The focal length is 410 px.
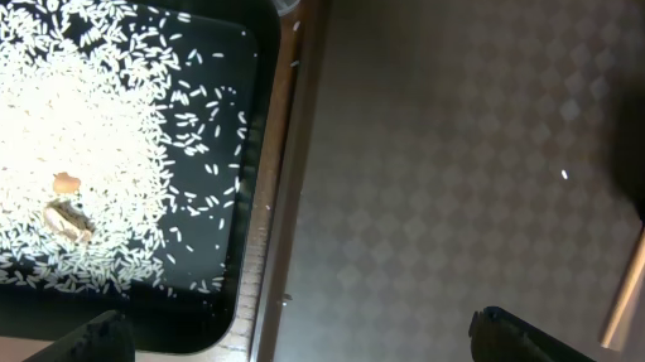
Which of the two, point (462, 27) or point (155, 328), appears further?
point (462, 27)

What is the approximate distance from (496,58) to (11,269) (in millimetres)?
311

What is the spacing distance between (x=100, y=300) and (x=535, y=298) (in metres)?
0.271

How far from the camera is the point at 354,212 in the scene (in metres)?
0.249

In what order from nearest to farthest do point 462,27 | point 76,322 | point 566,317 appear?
1. point 76,322
2. point 462,27
3. point 566,317

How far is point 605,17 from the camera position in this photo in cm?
26.9

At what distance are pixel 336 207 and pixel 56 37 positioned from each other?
0.183 metres

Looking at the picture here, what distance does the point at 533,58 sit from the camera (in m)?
0.263

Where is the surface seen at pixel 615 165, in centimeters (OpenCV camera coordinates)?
(19.1, -1.0, 27.6)

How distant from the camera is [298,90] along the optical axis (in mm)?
238

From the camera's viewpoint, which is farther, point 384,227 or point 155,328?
point 384,227

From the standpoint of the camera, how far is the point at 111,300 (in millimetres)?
228

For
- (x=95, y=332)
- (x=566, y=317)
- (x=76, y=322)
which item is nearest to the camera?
(x=95, y=332)

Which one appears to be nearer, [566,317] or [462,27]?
[462,27]

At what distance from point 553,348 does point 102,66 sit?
239 mm

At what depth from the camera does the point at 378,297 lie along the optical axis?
0.255 meters

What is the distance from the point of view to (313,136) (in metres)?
0.243

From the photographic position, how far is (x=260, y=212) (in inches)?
9.39

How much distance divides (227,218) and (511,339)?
0.598 ft

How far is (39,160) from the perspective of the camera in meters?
0.218

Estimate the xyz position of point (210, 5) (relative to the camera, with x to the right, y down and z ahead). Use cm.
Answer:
(-6.1, -9.5, 22.0)

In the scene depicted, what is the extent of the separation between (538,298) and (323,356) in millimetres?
145

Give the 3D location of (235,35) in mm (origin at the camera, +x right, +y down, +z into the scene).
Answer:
(-50, -83, 232)
